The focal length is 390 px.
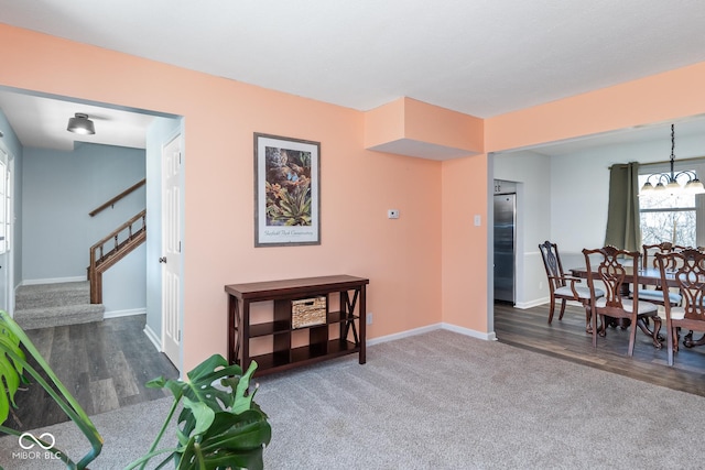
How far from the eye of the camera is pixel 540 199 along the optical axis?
20.3 feet

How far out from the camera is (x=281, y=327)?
3.18m

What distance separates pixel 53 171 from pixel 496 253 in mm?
7154

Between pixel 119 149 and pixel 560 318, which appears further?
pixel 119 149

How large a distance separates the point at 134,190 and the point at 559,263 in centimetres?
679

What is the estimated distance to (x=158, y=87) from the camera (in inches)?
111

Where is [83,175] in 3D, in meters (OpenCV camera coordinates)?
(-4.45, -0.98, 6.45)

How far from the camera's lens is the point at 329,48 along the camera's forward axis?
2605 mm

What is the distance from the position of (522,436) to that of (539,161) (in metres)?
4.97

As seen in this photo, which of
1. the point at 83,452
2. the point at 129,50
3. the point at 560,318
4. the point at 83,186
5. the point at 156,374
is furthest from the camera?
the point at 83,186

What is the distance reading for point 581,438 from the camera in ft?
7.32

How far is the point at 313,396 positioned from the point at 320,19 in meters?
2.46

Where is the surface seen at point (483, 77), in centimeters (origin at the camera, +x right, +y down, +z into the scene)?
(104, -125, 310)

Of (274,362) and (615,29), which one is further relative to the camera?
(274,362)

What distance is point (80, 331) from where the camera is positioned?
14.5ft

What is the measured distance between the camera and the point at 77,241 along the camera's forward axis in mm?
6473

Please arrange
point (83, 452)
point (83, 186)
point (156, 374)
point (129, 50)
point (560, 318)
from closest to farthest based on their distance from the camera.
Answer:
point (83, 452) < point (129, 50) < point (156, 374) < point (560, 318) < point (83, 186)

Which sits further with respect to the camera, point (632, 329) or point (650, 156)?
point (650, 156)

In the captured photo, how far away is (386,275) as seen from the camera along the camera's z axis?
415 cm

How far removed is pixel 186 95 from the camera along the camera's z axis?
2.93 metres

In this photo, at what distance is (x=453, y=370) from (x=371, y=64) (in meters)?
2.53

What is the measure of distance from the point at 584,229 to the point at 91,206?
26.3 feet

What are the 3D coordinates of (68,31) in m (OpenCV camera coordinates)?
(-1.73, -1.24, 2.38)
